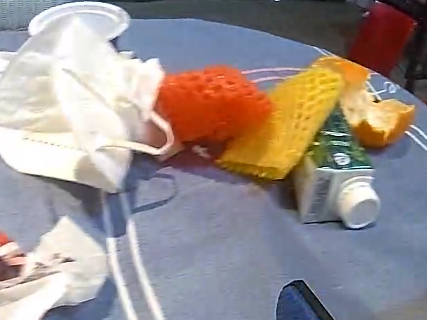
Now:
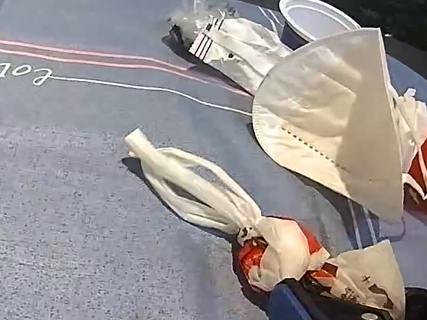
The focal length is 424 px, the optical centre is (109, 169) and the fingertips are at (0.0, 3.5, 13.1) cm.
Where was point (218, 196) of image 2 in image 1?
out of view
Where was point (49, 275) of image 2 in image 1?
out of view
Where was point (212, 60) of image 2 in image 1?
out of view
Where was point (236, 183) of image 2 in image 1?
out of view
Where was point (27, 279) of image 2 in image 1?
out of view
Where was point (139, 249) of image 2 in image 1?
out of view
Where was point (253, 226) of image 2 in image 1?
out of view
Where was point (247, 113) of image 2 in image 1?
out of view
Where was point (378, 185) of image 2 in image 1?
[101, 161]
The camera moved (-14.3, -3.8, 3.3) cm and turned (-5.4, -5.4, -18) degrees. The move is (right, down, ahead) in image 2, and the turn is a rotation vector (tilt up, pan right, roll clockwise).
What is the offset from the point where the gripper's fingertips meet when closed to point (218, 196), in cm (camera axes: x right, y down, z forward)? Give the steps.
Same point in image 1: out of view, so can't triangulate
Depth ≈ 21.7 cm
Right of the camera ≈ 5.7 cm
Down from the camera ≈ 1.5 cm
Offset = (right, down, depth) - fingertips = (5.7, 1.5, 21.7) - (0.0, 3.5, 13.1) = (5.7, -2.0, 8.6) cm
If I closed now, would that point be between the fingertips? no
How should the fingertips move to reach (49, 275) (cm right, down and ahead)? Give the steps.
Same point in image 1: out of view, so can't triangulate
Depth ≈ 18.3 cm
Right of the camera ≈ -2.6 cm
Down from the camera ≈ 4.8 cm
Offset = (right, down, depth) - fingertips = (-2.6, 4.8, 18.3) - (0.0, 3.5, 13.1) = (-2.6, 1.3, 5.2) cm
If I closed now, would that point be between the fingertips? no
